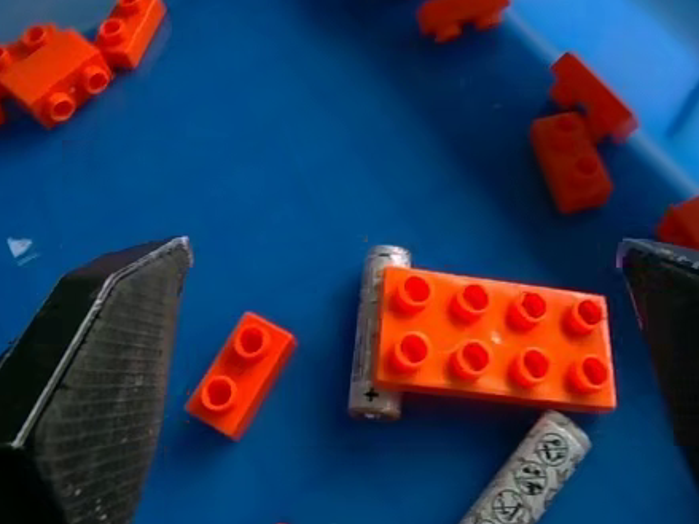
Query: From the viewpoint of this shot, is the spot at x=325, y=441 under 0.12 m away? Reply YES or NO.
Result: NO
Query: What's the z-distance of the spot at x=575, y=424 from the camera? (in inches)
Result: around 6.4 in
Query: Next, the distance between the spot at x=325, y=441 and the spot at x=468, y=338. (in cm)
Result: around 4.6 cm
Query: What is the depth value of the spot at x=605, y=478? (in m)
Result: around 0.156 m
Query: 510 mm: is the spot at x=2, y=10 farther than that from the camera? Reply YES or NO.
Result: NO
